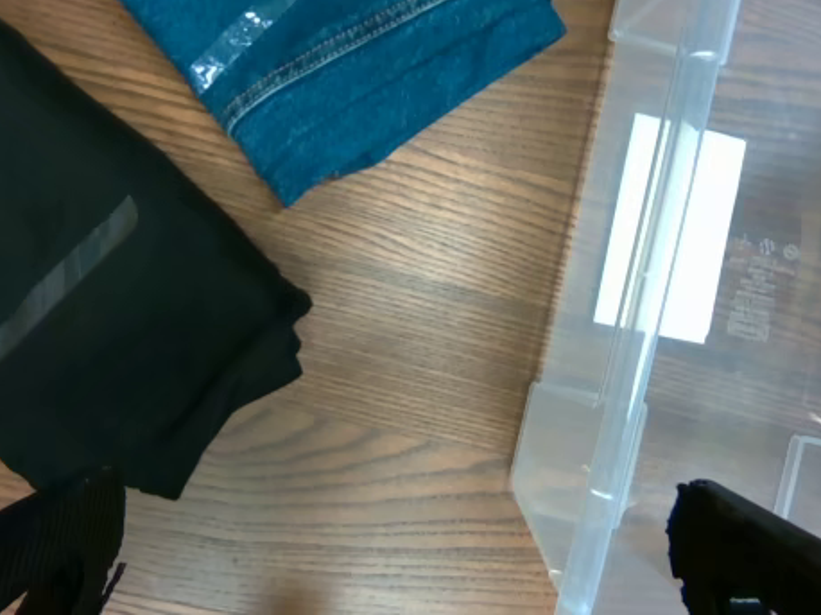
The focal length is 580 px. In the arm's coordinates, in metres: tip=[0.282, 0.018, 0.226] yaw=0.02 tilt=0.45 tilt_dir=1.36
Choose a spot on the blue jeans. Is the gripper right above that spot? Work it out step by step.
Blue jeans: at (330, 58)
Where the gripper would land: (354, 343)
Gap right in the picture ≈ -0.014 m
Gap up in the picture ≈ 0.141 m
Picture right, in the arm's axes = (cos(yaw), sin(yaw)) = (cos(0.02), sin(0.02)) = (1.000, 0.020)
Picture up, in the arm's axes = (-sin(yaw), cos(yaw)) = (-0.020, 1.000)
Move = gap right × picture right + gap up × picture up = -0.014 × (1.000, 0.020) + 0.141 × (-0.020, 1.000) = (-0.017, 0.141) m
Target = tip + move = (0.282, 0.018) + (-0.017, 0.141) = (0.265, 0.159) m
Length of the move = √((-0.017)² + 0.141²) = 0.142 m
Lined up (within 0.02 m)? 0.142 ≥ 0.02, so no
